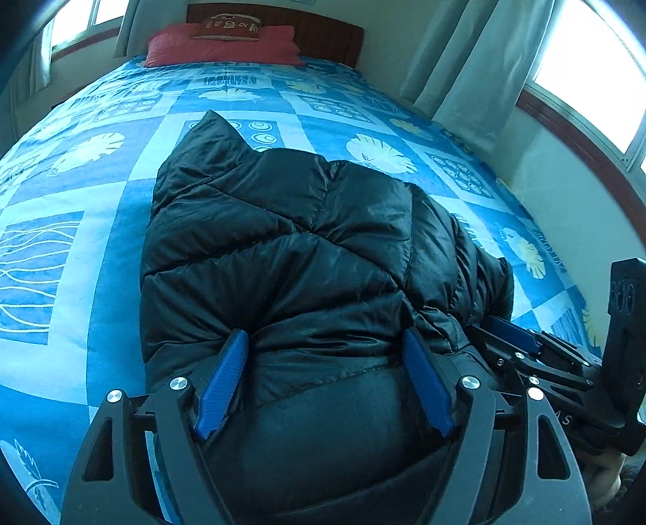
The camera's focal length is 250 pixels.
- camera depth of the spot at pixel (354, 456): 2.8 in
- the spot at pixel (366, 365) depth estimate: 3.8 in
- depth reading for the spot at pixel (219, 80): 18.9 in
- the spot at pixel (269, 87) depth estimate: 19.6 in
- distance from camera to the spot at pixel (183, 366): 3.5 in
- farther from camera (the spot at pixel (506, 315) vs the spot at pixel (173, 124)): the spot at pixel (173, 124)
